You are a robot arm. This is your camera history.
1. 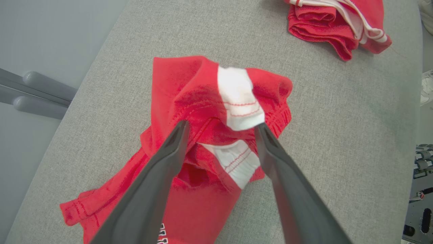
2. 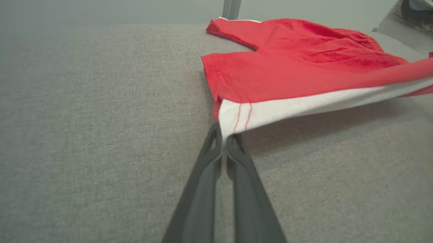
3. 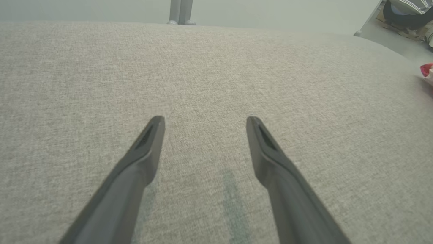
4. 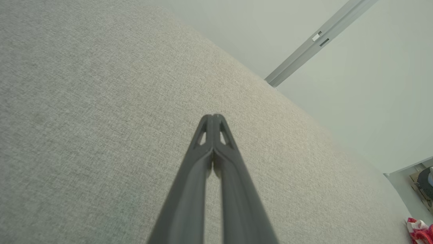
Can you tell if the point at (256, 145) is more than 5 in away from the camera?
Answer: Yes
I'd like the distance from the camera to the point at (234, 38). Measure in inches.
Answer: 25.9 in
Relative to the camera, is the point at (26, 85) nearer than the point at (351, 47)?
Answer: Yes
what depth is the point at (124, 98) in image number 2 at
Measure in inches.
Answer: 6.6 in
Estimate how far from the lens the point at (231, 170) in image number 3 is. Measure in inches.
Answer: 5.0 in
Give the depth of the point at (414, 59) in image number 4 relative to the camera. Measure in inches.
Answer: 23.1 in
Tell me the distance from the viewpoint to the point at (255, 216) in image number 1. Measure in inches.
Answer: 6.4 in
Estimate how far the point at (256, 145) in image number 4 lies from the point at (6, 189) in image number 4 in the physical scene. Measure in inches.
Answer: 8.9 in
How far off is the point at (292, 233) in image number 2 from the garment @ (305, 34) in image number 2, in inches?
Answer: 10.6 in
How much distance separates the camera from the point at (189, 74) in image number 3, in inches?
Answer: 7.2 in
